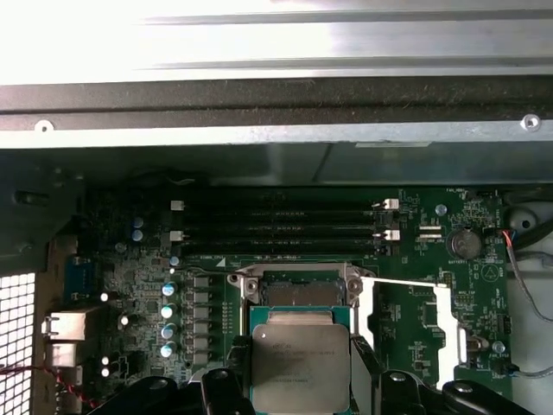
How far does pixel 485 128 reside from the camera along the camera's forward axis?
9.4 centimetres

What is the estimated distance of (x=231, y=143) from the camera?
0.315 feet

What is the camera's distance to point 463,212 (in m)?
0.241

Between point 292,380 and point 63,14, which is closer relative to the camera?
point 292,380

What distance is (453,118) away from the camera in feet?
0.309

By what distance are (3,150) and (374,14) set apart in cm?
27.5

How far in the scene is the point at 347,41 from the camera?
272 millimetres

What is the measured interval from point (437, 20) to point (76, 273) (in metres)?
0.336

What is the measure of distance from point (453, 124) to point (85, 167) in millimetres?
175

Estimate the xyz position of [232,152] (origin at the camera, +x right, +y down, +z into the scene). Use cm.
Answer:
(-2.1, -2.8, 16.4)

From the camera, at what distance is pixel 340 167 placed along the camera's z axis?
0.614 ft

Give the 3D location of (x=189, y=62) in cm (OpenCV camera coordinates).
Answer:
(-7.0, -12.0, 27.4)

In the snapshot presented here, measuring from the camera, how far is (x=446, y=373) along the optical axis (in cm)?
18.3

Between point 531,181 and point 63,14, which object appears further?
point 63,14

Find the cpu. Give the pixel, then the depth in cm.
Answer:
(300,364), 14.5 cm

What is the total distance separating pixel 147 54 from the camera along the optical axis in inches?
10.82

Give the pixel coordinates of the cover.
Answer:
[451,328]

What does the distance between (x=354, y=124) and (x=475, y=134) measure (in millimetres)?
34
